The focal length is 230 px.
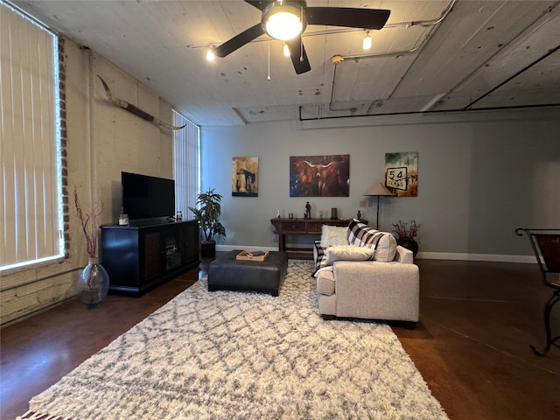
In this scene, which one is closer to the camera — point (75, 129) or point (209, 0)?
point (209, 0)

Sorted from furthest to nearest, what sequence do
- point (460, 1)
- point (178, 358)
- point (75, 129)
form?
point (75, 129), point (460, 1), point (178, 358)

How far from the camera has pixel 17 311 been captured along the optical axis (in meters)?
2.17

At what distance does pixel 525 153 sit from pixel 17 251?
26.2 ft

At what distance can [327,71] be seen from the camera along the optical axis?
319 centimetres

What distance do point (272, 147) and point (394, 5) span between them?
347 centimetres

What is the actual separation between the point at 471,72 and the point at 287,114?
3041 mm

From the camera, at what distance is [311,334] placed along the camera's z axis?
6.50ft

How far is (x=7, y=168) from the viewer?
2121 mm

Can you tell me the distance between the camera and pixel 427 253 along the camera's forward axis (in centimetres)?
489

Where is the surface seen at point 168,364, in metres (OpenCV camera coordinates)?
(-0.78, 1.08, 1.60)

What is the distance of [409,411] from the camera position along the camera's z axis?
4.10 feet

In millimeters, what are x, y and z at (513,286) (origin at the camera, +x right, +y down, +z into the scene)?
(3325, 1092, 3250)

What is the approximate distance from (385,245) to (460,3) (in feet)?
7.47

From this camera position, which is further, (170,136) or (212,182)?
(212,182)

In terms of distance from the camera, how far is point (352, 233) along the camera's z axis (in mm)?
3324

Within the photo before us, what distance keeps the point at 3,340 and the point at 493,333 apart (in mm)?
4227

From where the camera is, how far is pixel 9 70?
2.12 meters

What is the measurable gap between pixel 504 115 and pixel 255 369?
632cm

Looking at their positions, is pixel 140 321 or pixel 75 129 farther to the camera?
pixel 75 129

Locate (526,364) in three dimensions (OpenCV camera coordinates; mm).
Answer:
(1815, 1138, 1680)

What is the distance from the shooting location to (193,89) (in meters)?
3.74

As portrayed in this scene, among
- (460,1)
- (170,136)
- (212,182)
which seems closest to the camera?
(460,1)
